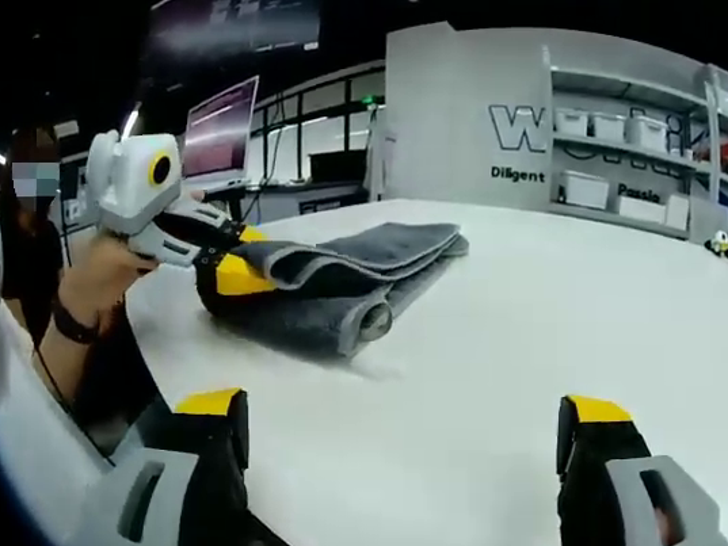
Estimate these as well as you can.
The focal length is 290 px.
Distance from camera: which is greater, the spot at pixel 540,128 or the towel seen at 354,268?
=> The spot at pixel 540,128.
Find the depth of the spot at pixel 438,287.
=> About 320 mm.
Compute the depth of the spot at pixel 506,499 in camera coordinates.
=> About 86 mm.
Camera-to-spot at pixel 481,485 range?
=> About 96 mm.
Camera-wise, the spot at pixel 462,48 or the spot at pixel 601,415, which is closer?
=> The spot at pixel 601,415.
